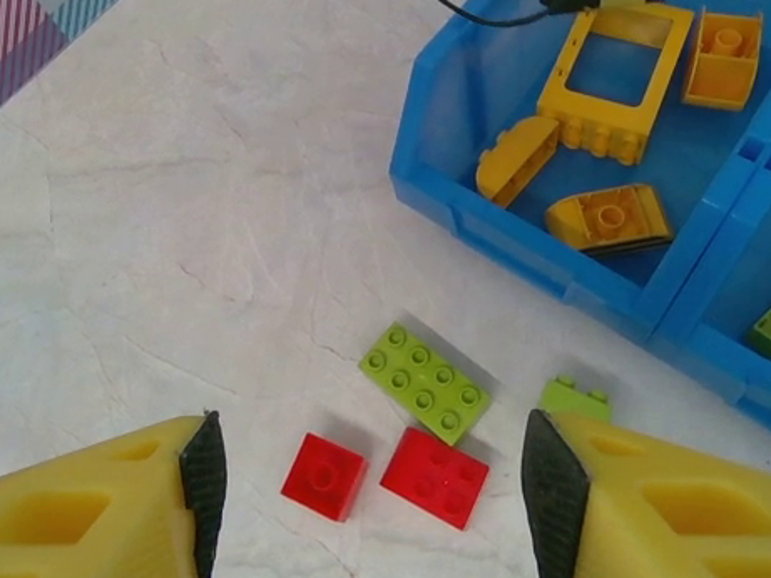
- If you edit the photo so the orange wedge and the lime green eight-stud brick at (423,380) trade places, would the lime green eight-stud brick at (423,380) then be on the left or right of the orange wedge? Format: JSON
- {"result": "right"}
- Swinging the camera to the left, is the orange wedge lost from view later or earlier than the middle of the current shot? Format: JSON
- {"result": "earlier"}
- Sliding the camera sideways to get the orange brick at (721,60) out of the shot quickest, which way should it move, right or left? Format: JSON
- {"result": "left"}
- Treating the image as a 2D array with row 0 at the bottom, is the lime green eight-stud brick at (423,380) in a lower-numbered row than the small red square brick at (325,475)? Format: JSON
- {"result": "no"}
- If the photo were rotated 180 degrees, would the orange brick at (721,60) be to the right or left of the small red square brick at (325,475)? Format: JSON
- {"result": "left"}
